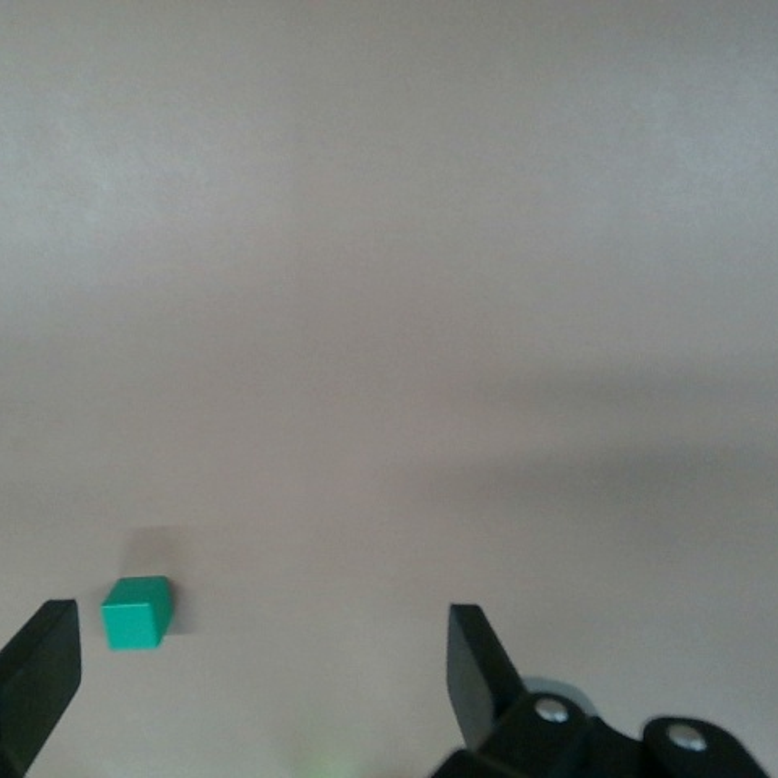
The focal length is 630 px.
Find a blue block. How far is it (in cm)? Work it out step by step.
Position in the image: (136, 607)
Edges: (135, 577), (139, 648)
Apparent size = √((139 − 135)² + (648 − 577)²) = 71 px
Physical size ≈ 6.8 cm
Distance from the camera = focal length × physical size / apparent size = 630 × 6.8 / 71 = 60.3 cm
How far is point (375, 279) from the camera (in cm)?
54.4
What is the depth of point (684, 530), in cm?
58.0
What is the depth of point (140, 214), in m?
0.54
